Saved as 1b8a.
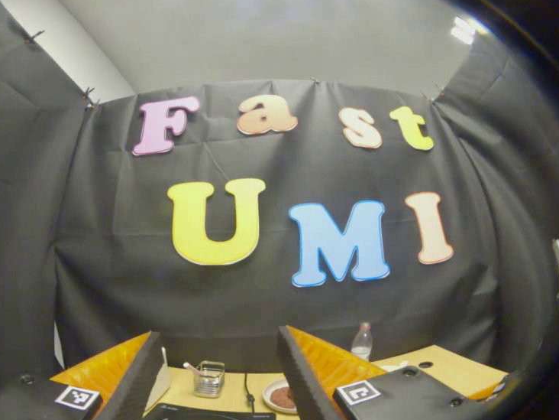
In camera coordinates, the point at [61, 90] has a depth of 0.731m.
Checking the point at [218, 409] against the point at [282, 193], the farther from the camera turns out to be the point at [282, 193].
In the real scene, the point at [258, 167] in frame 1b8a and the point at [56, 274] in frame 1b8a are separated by 0.935m, point to point.
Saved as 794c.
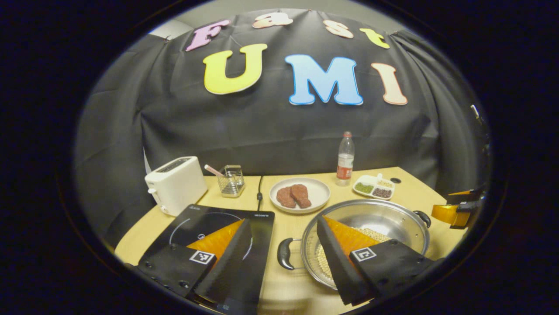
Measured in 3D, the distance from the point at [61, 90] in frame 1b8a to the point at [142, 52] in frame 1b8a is 1.473m.
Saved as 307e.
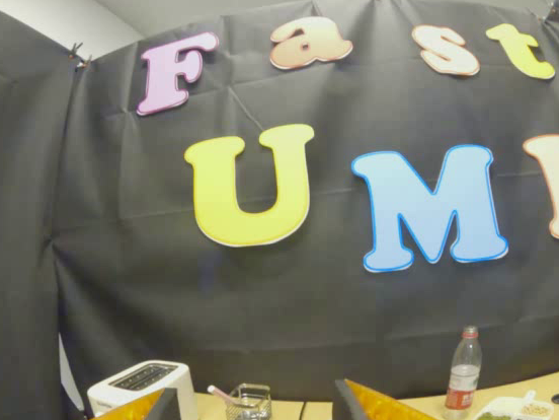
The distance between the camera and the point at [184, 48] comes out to 0.995m.
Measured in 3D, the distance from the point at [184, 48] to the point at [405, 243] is 1.005m.
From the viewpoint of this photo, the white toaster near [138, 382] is 0.493m away.
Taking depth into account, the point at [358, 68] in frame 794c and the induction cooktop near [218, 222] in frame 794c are 0.909m apart.
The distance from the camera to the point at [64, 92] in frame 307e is 1.040m.
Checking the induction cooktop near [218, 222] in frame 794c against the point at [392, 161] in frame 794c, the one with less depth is the induction cooktop near [218, 222] in frame 794c.
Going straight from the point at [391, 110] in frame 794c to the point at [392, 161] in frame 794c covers 0.325m.
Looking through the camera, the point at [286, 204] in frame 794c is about 0.412m away.
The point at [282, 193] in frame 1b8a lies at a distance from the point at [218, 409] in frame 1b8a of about 0.799m.
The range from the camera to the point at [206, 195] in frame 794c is 0.506m.
